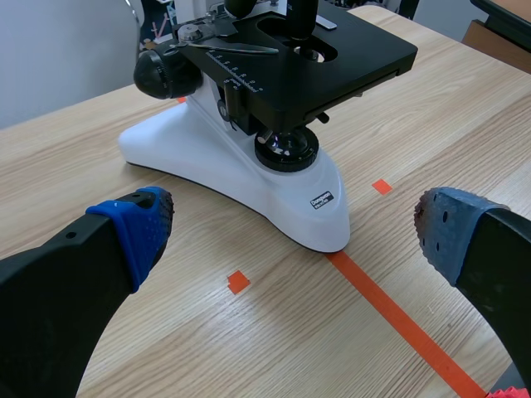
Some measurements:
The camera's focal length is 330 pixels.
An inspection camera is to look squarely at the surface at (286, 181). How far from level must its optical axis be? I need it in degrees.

59 deg.

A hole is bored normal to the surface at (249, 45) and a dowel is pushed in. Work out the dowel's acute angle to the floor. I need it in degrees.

88 deg.

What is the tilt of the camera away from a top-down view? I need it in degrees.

39 deg.

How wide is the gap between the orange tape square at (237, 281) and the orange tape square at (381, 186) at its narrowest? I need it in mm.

197mm.

